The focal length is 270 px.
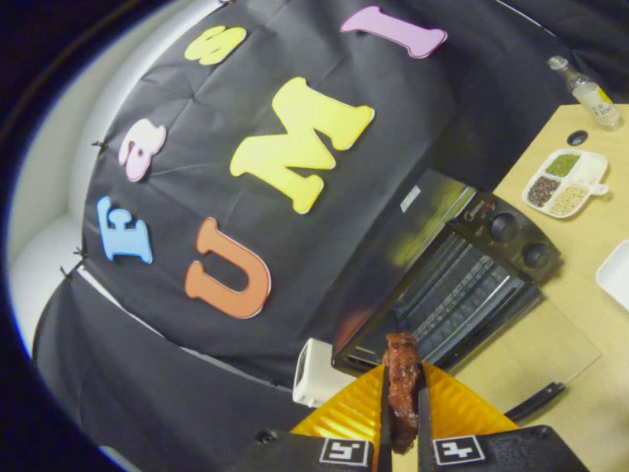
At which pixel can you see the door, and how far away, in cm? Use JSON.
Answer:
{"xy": [531, 356], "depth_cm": 22.6}

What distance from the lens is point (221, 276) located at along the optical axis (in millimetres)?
807

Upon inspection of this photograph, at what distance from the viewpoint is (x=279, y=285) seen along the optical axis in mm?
772

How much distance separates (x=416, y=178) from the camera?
2.044ft

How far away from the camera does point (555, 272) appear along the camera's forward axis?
0.883 ft

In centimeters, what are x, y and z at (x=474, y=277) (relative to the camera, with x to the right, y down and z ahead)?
(26.4, 7.8, 38.3)

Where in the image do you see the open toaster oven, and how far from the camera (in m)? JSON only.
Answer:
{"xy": [447, 289], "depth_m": 0.433}

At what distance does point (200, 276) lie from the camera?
2.699ft

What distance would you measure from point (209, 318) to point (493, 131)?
1.108 m

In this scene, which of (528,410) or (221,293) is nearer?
(528,410)

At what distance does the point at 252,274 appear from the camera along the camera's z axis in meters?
0.782

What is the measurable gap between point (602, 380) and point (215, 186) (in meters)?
0.943

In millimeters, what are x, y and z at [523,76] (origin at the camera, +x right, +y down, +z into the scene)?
(531, -585, 458)

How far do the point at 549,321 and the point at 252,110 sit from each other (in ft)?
2.851

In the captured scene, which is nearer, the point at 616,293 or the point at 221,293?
the point at 616,293

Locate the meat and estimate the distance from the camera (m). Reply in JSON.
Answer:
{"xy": [402, 389], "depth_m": 0.091}

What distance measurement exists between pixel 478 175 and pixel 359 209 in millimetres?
337

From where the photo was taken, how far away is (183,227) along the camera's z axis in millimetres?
799

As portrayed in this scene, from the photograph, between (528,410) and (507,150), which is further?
(507,150)

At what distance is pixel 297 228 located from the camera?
0.725 metres
